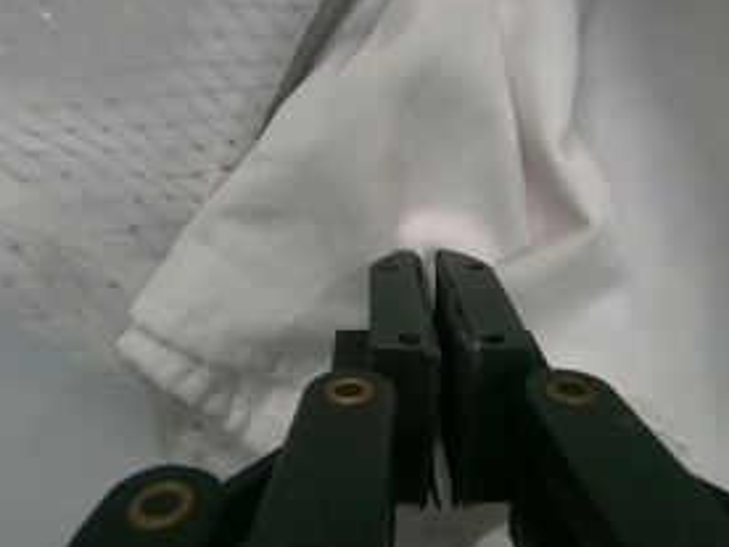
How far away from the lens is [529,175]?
4.30 inches

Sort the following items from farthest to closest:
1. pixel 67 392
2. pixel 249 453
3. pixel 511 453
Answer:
pixel 67 392 > pixel 249 453 > pixel 511 453

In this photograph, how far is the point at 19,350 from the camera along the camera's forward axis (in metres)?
0.126

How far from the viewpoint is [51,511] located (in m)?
0.111

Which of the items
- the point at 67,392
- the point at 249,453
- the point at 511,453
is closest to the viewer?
the point at 511,453

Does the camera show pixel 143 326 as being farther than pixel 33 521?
No

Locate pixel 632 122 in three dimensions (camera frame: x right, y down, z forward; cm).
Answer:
(5.8, -3.2, 12.2)

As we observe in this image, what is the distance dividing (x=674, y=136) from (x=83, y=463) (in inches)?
5.50

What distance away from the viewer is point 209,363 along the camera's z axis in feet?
0.294

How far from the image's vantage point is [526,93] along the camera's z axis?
0.106m

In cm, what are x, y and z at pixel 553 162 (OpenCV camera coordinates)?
(3.5, -2.1, 10.6)

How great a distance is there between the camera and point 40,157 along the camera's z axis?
0.291ft

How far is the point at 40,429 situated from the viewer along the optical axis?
0.118 meters

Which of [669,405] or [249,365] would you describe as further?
[669,405]

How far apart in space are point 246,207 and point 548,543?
0.204 ft

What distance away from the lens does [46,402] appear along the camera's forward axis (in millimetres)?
121

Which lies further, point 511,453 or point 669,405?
point 669,405

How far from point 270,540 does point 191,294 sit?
48 millimetres

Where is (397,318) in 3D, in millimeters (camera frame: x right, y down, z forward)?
(5, 6, 80)

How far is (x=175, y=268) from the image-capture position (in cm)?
8.8

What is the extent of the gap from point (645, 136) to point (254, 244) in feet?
0.283

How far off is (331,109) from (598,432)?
6.4 centimetres
